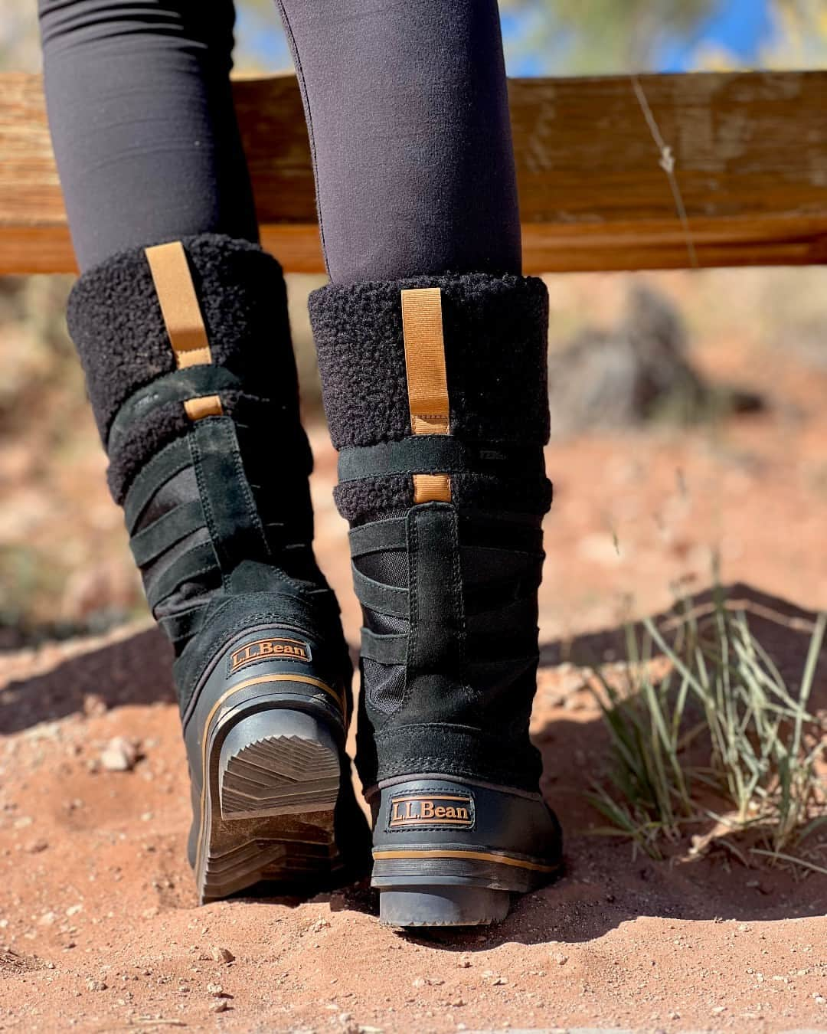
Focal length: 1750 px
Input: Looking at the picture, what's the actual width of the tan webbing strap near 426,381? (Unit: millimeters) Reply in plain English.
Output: Somewhere near 20 mm.
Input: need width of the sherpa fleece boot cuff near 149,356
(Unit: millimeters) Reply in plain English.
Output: I'd estimate 127 mm.
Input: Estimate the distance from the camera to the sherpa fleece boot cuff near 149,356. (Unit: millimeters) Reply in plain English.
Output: It's roughly 952 mm from the lens.
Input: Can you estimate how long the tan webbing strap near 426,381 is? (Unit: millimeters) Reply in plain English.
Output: 107 mm, roughly.
